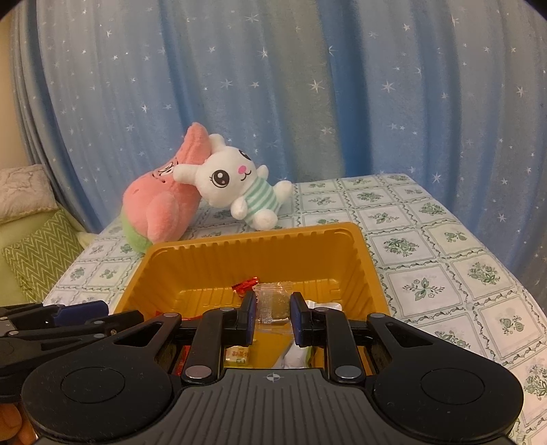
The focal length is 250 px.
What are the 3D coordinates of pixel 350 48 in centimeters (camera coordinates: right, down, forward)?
(19.4, -46.6, 48.7)

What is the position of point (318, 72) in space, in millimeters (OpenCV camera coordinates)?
(98, -349, 455)

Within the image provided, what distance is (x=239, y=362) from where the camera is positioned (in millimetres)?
228

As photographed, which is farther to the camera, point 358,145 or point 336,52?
point 358,145

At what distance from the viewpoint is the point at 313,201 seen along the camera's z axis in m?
0.507

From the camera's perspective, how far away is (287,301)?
13.3cm

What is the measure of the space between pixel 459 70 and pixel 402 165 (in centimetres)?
32.1

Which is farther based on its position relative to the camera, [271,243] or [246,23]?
[246,23]

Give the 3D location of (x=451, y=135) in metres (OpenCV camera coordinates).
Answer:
(0.478, -0.272, 0.524)

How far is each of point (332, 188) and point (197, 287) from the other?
363 mm

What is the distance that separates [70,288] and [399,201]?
66.8 cm

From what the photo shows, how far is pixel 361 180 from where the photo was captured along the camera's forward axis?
0.567 metres

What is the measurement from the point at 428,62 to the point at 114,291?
0.832 metres

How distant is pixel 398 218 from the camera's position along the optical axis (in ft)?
1.325

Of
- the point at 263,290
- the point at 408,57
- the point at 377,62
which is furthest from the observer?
the point at 377,62

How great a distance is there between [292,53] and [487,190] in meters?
0.634

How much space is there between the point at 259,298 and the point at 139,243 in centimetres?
33.3

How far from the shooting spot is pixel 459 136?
1.659 feet

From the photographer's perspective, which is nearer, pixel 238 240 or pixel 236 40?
pixel 238 240

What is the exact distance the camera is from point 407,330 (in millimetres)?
74

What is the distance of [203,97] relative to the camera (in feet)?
2.010

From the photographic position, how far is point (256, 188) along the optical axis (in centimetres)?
42.1

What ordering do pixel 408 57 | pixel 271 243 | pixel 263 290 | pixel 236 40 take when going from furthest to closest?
pixel 236 40 > pixel 408 57 > pixel 271 243 > pixel 263 290
